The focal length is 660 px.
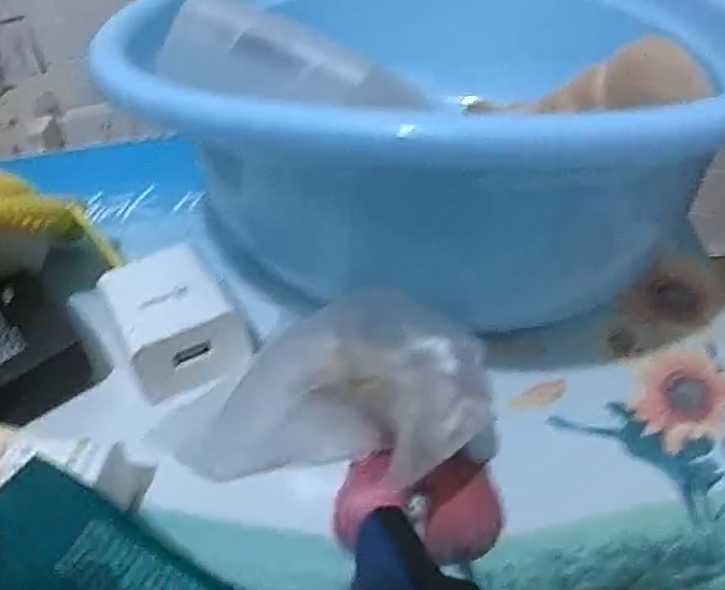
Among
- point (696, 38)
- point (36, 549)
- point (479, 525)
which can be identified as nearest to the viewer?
point (36, 549)

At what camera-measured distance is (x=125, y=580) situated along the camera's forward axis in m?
0.132

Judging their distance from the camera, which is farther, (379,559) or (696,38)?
(696,38)

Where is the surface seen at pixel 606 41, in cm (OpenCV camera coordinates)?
(12.1, -11.7, 28.3)

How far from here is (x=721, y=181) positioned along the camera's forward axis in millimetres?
883

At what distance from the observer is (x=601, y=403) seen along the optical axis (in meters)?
0.195

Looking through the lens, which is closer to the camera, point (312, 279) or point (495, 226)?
point (495, 226)

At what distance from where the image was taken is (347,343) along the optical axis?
0.163m

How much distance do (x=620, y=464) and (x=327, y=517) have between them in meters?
0.086

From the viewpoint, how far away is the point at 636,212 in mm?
173

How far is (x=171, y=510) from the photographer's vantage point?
17.0cm

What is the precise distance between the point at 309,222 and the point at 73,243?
14.9 cm

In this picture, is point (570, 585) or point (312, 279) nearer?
point (570, 585)

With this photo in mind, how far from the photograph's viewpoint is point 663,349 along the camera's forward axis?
21.1cm

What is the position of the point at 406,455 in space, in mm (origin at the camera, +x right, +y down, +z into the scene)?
(10, 35, 142)

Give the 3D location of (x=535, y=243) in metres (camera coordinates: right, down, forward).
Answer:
(0.047, -0.014, 0.173)

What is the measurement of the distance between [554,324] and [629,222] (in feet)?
0.182

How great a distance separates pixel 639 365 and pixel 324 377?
0.109 metres

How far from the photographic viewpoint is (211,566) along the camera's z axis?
0.157m

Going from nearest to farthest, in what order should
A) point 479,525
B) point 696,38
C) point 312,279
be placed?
point 479,525 → point 312,279 → point 696,38

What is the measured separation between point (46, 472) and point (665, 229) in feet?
0.644

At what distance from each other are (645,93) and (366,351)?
0.115m

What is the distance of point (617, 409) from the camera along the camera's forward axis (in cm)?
19.2
